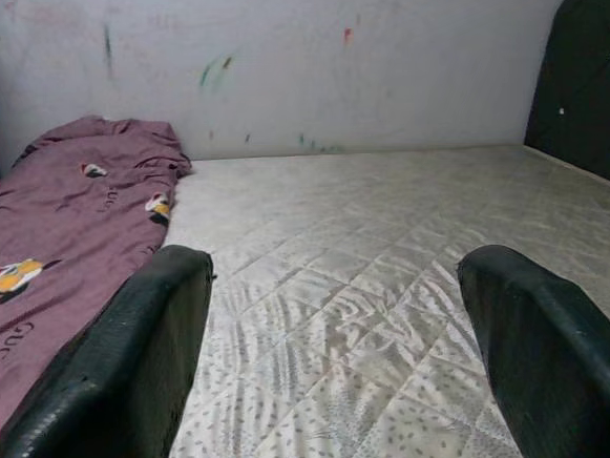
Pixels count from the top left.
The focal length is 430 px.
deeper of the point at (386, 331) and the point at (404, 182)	point at (404, 182)
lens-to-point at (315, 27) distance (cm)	130
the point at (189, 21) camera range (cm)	124
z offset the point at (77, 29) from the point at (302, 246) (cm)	32
